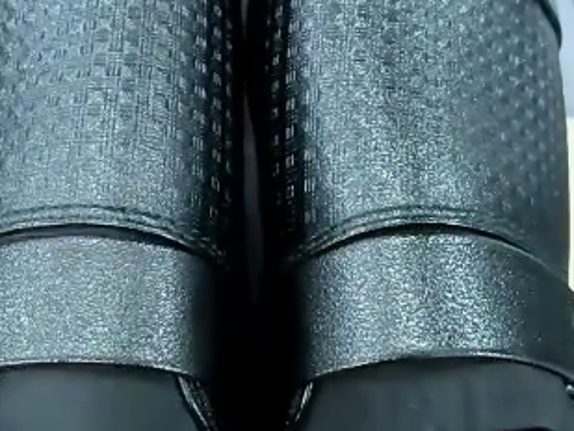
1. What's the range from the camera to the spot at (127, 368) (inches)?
4.0 inches from the camera.
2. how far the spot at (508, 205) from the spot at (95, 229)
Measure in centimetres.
approx 7.3 centimetres
